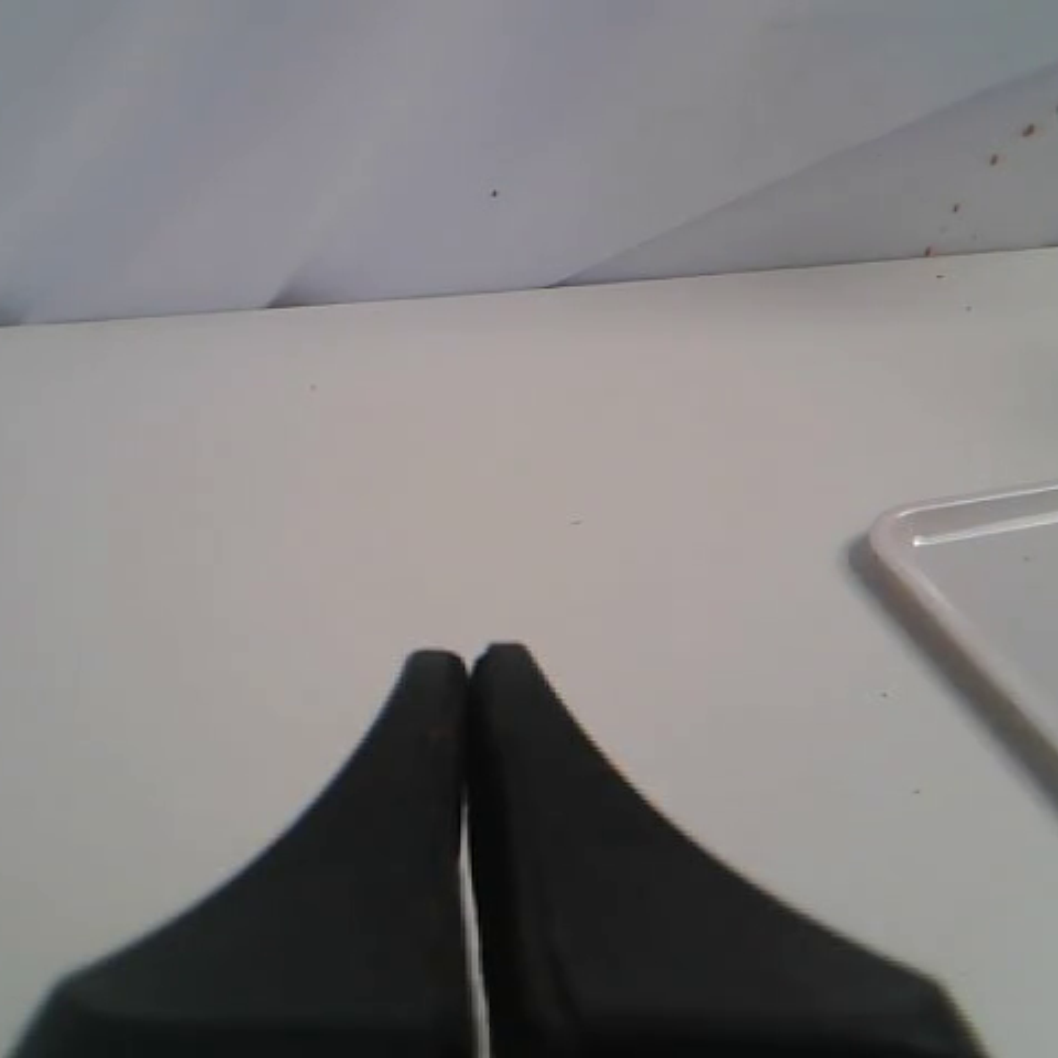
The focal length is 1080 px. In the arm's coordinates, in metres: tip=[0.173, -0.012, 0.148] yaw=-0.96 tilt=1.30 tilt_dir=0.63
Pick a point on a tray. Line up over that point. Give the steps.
Tray: pixel (1045, 596)
Where the gripper would land: below the image
Error right in the image ≈ 0.217 m
Error up in the image ≈ 0.237 m
Image right, in the arm's axes = (cos(yaw), sin(yaw)) = (cos(-0.96), sin(-0.96)) = (0.574, -0.819)
Image up, in the arm's axes = (-sin(yaw), cos(yaw)) = (0.819, 0.574)
Move = error right · image right + error up · image up = 0.217 · (0.574, -0.819) + 0.237 · (0.819, 0.574) = (0.319, -0.042) m
Goal = tip + move = (0.173, -0.012) + (0.319, -0.042) = (0.492, -0.054) m
Length of the move = √(0.319² + (-0.042)²) = 0.322 m
Lined up before moving (within 0.02 m)? 0.322 ≥ 0.02, so no
